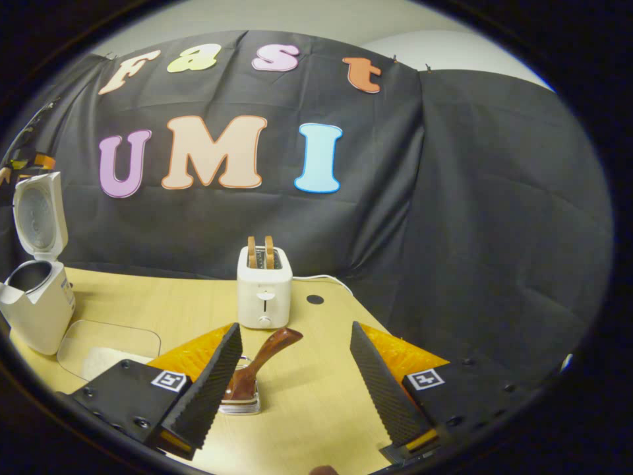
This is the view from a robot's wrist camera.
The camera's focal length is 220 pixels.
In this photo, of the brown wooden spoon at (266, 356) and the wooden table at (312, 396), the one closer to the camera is the brown wooden spoon.
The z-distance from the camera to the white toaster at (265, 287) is 0.444 m.
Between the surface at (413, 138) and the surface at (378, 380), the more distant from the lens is the surface at (413, 138).
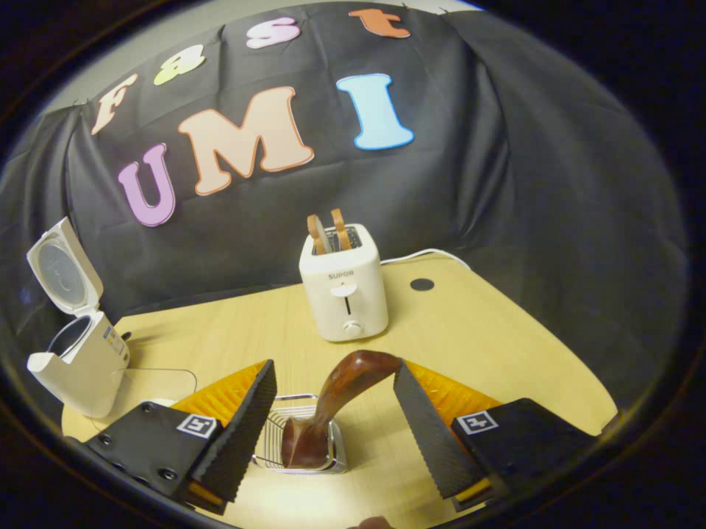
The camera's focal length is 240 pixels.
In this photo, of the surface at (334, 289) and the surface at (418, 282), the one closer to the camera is the surface at (334, 289).
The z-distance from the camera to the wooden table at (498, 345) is 0.328 m.
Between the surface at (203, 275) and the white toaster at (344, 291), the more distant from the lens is the surface at (203, 275).
